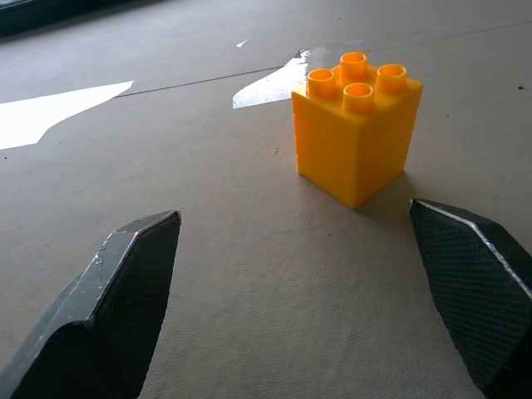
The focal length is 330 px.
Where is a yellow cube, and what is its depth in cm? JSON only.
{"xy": [356, 125], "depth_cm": 10.3}
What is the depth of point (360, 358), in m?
0.09
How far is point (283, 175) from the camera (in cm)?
14.1
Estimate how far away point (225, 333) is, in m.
0.10
